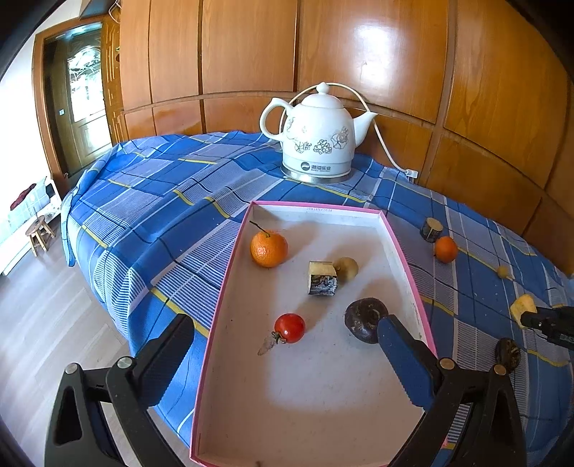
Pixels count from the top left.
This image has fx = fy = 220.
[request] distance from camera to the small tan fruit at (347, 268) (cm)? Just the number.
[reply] 22.0
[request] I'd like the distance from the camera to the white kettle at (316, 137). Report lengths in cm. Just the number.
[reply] 35.3
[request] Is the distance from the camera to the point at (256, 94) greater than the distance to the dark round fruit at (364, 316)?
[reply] Yes
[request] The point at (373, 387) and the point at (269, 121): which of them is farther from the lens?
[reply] point at (269, 121)
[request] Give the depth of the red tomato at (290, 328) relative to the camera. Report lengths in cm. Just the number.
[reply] 17.0
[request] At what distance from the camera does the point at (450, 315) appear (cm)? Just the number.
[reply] 20.2
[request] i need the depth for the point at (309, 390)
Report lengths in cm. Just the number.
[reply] 15.1
